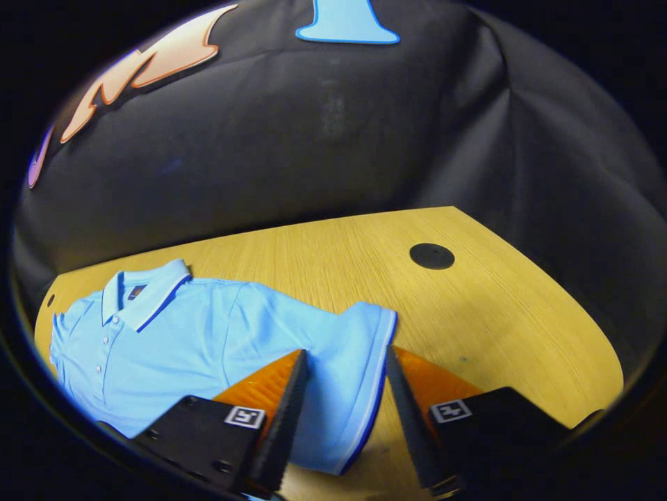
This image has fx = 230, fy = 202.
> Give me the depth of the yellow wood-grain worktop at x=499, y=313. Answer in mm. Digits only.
152
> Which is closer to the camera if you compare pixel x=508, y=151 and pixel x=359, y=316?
pixel x=359, y=316
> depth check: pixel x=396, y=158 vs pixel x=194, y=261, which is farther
pixel x=396, y=158
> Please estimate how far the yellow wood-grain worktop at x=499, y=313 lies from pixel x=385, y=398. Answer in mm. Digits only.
132
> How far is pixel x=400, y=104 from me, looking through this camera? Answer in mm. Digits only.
263
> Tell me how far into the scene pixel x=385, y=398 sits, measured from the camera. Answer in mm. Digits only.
110
